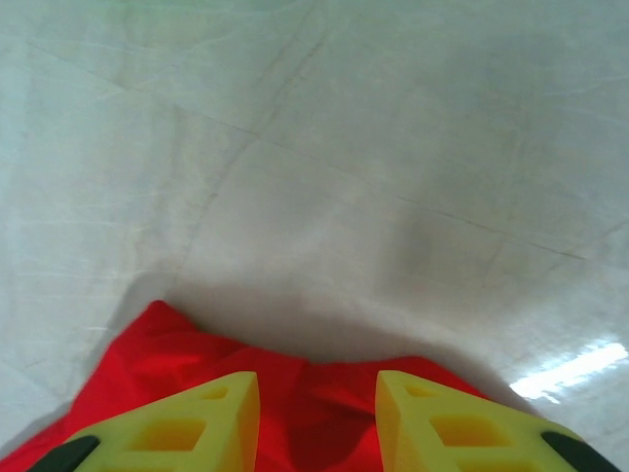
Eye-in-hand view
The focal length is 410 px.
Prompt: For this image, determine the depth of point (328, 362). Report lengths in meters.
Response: The depth is 0.125 m.

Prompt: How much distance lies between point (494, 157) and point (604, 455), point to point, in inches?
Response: 3.2 in or so.

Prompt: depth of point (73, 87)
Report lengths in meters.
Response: It's roughly 0.127 m from the lens.

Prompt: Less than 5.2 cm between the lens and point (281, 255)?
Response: No.

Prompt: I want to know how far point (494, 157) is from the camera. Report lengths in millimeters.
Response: 91 mm from the camera.

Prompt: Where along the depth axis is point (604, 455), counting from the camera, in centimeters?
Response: Maybe 10.3 cm.

